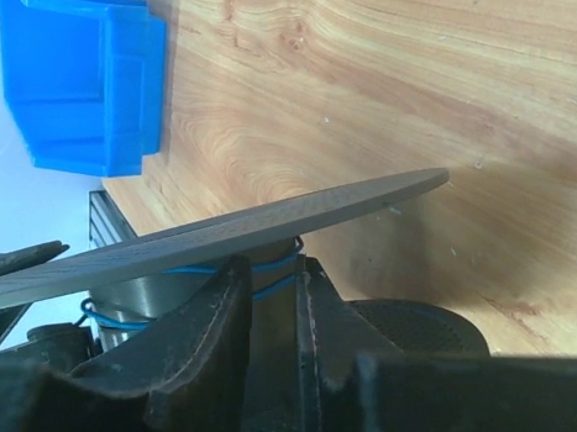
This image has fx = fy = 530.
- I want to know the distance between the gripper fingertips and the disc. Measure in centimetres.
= 2.4
